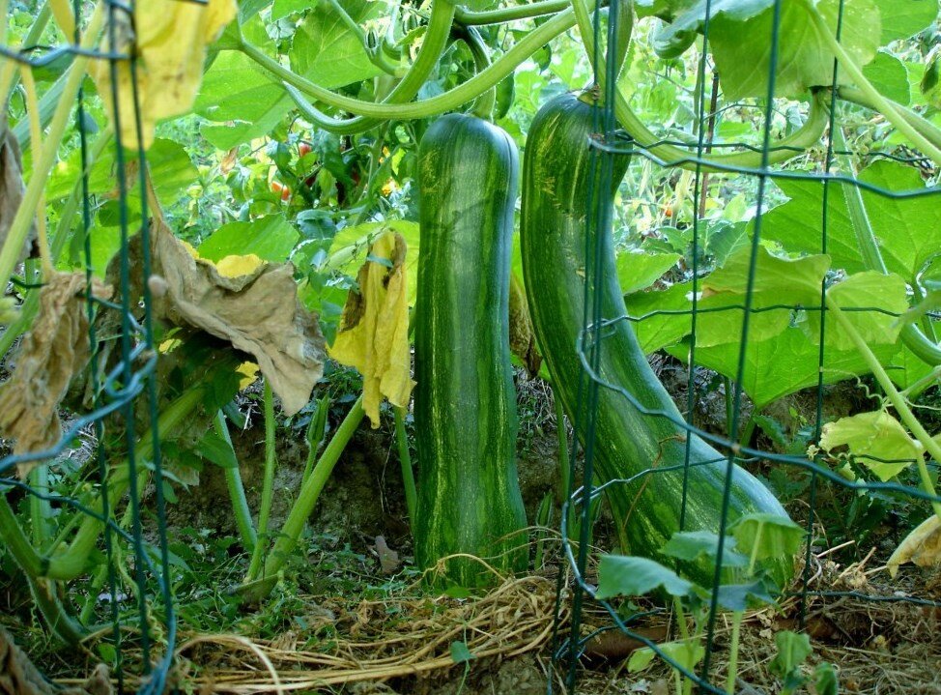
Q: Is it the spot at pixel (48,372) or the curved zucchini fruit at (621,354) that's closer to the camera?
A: The spot at pixel (48,372) is closer.
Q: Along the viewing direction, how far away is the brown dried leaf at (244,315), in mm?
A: Close to 1249 millimeters.
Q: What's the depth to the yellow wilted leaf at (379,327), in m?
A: Approximately 1.380 meters.
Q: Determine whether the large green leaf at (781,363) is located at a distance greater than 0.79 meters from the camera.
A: Yes
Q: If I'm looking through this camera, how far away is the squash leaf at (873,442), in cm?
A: 122.0 centimeters.
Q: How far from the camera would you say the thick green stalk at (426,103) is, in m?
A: About 1.370 meters.
